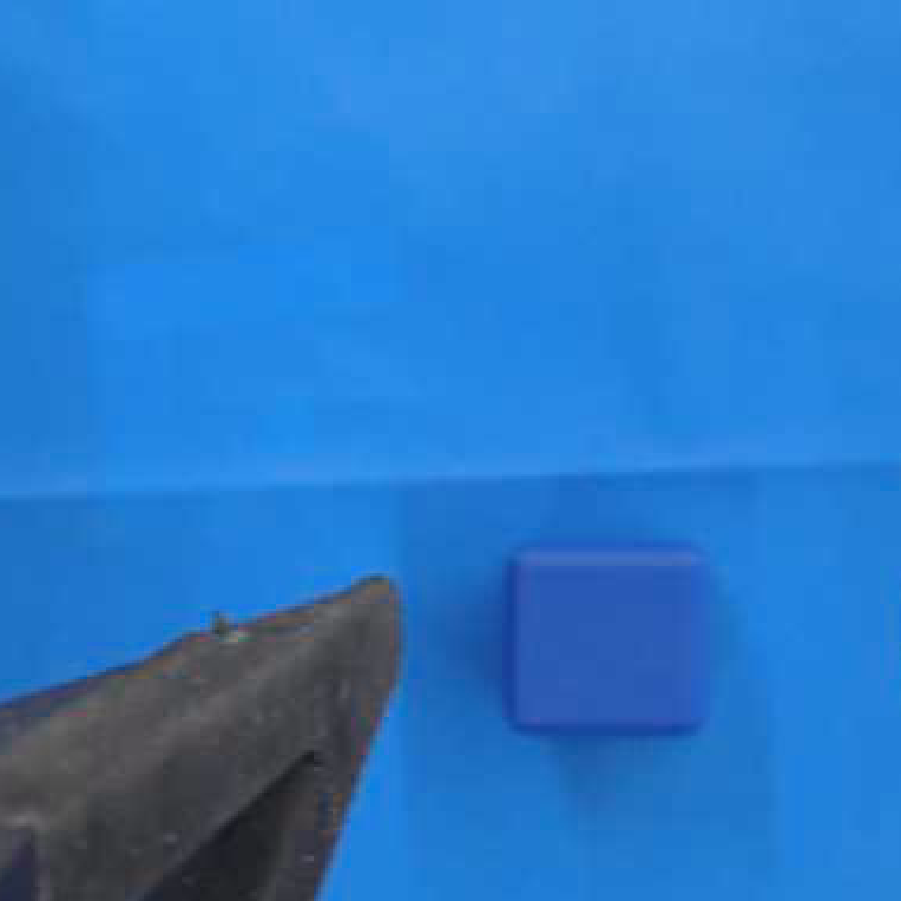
**Question:** Can I get the width of the blue block in m? No need to be exact.
**Answer:** 0.04 m

**Question:** In this picture, how far from the camera is the blue block in m? No need to be exact.
**Answer:** 0.31 m

